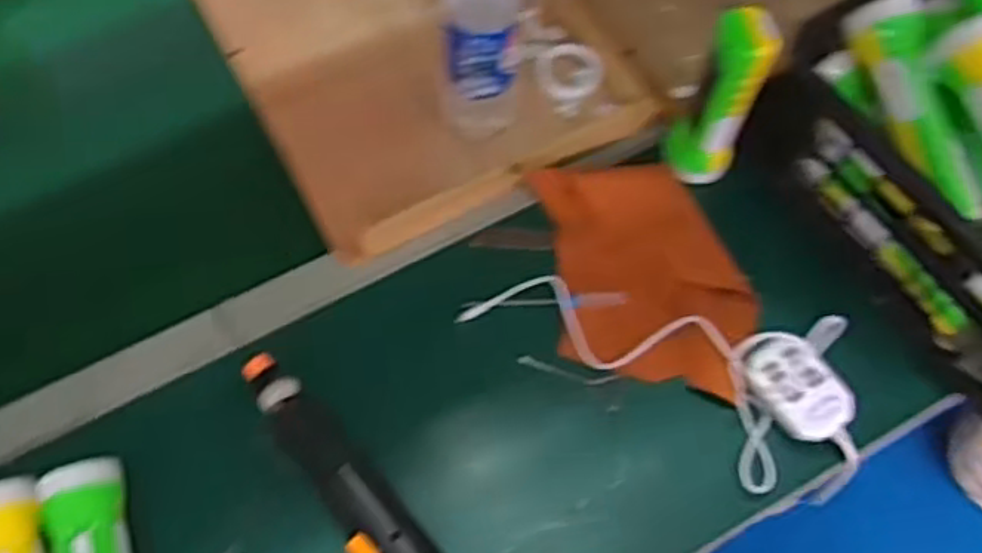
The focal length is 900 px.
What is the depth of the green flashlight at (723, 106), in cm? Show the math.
Opposite edges: (763, 7), (684, 183)
True size ≈ 14.9 cm
Size in pixels = √((763 − 684)² + (183 − 7)²) = 193 px
Distance from the camera = focal length × true size ÷ size in pixels = 900 × 14.9 ÷ 193 = 69.5 cm
